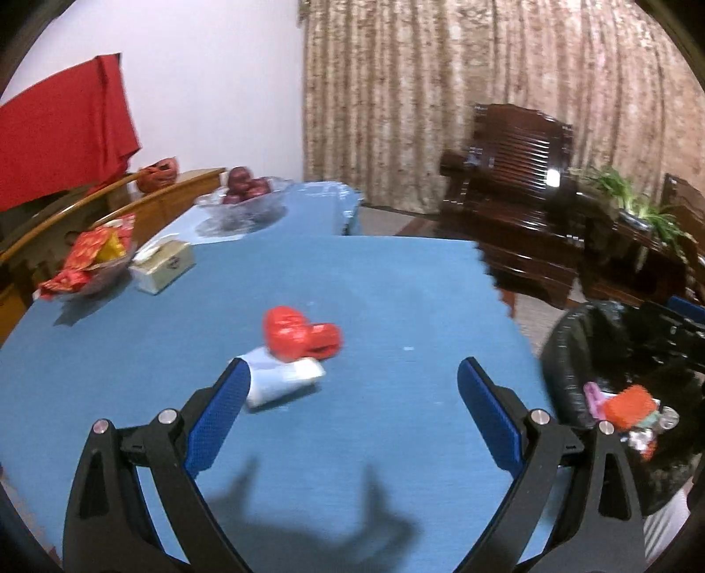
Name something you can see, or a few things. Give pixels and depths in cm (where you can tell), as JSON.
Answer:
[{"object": "tissue box", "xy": [166, 266], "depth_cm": 41.6}, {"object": "blue tablecloth", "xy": [374, 287], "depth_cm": 41.2}, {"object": "crumpled red plastic bag", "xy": [302, 331], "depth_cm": 27.0}, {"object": "bin", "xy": [626, 375]}]

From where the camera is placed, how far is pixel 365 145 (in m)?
2.081

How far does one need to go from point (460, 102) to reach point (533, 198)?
34.35 inches

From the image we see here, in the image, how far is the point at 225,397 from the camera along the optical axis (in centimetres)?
8.5

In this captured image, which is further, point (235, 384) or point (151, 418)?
point (151, 418)

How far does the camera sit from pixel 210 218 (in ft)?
2.422

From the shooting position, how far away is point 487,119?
1.380 meters

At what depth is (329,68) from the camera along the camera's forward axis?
5.965ft

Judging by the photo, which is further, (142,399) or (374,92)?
(374,92)

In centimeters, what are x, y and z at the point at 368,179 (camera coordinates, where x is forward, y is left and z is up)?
(224.2, -11.3, 97.1)

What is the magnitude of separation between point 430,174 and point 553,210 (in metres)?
1.029

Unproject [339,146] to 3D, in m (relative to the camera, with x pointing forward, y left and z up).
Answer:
(2.195, 0.142, 1.292)

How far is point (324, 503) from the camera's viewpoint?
16.7 centimetres

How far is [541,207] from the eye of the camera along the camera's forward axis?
4.573ft

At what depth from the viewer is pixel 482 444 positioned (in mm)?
202

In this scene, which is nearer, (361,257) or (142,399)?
(142,399)

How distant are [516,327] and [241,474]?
375 mm

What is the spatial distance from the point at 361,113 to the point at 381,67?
1.539ft
